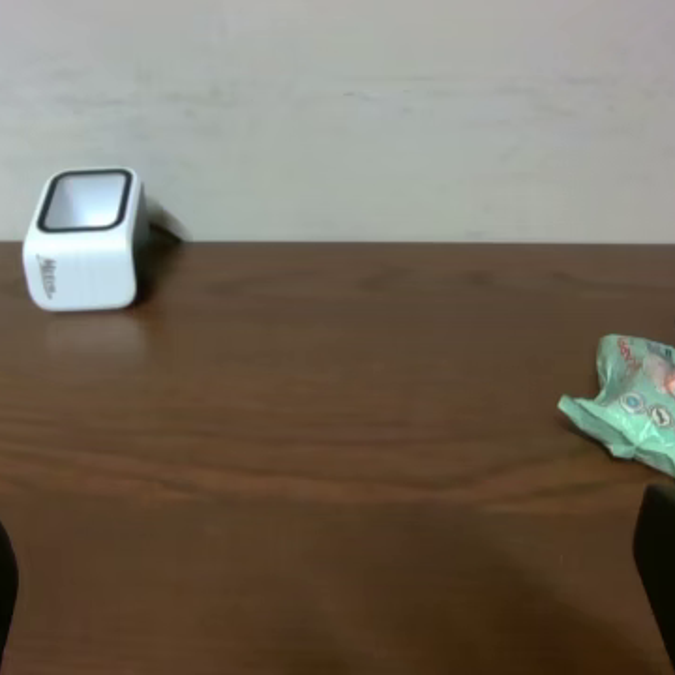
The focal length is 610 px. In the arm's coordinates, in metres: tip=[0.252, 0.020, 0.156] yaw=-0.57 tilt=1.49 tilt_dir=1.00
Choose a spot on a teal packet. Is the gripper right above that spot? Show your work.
Teal packet: at (647, 432)
Going straight down, the gripper lands: below the picture
Error right in the picture ≈ 0.179 m
Error up in the picture ≈ 0.195 m
Picture right, in the arm's axes = (cos(yaw), sin(yaw)) = (cos(-0.57), sin(-0.57)) = (0.842, -0.540)
Picture up, in the arm's axes = (-sin(yaw), cos(yaw)) = (0.540, 0.842)
Move = error right × picture right + error up × picture up = 0.179 × (0.842, -0.540) + 0.195 × (0.540, 0.842) = (0.256, 0.068) m
New position = tip + move = (0.252, 0.020) + (0.256, 0.068) = (0.508, 0.088) m
Length of the move = √(0.256² + 0.068²) = 0.265 m
Lined up (within 0.02 m)? 0.265 ≥ 0.02, so no
